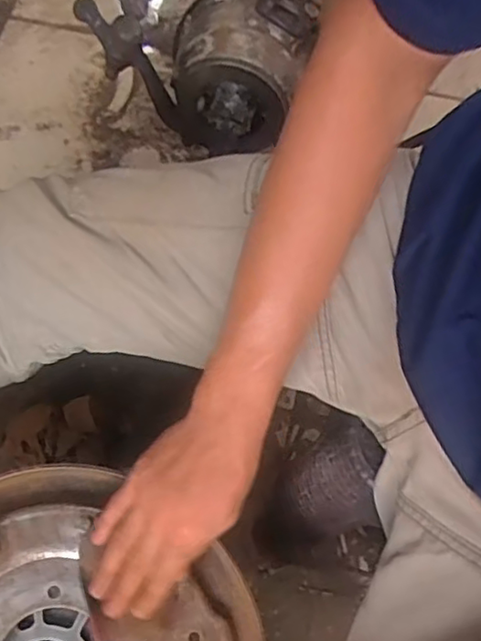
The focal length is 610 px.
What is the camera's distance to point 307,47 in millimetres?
815

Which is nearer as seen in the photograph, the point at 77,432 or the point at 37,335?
the point at 37,335

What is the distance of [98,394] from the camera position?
0.733 meters

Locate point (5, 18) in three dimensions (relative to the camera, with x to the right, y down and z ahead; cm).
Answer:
(-40.3, -49.3, 106.2)

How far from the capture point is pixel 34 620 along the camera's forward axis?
424 millimetres

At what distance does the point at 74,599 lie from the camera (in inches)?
16.63

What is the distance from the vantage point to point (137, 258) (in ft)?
1.569

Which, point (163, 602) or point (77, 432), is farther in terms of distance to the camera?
point (77, 432)

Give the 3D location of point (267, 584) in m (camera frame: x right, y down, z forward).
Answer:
(0.029, 0.313, 0.690)

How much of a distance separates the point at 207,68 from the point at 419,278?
50.2 cm

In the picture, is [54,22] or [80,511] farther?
[54,22]

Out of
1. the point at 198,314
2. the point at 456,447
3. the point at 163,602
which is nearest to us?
the point at 456,447

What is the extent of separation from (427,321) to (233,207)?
0.552 feet

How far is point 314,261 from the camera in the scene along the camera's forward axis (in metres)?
0.390

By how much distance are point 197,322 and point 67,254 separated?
12.1cm

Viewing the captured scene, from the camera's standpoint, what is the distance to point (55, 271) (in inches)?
19.54

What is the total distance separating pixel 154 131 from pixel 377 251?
2.133ft

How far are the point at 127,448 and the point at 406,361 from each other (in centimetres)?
45.4

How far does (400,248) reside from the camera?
0.409m

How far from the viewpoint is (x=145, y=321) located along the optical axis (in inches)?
19.58

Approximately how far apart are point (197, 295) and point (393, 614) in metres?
0.259

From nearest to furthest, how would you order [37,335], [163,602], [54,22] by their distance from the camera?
1. [163,602]
2. [37,335]
3. [54,22]

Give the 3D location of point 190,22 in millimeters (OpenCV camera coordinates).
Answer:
(-71, -358, 819)
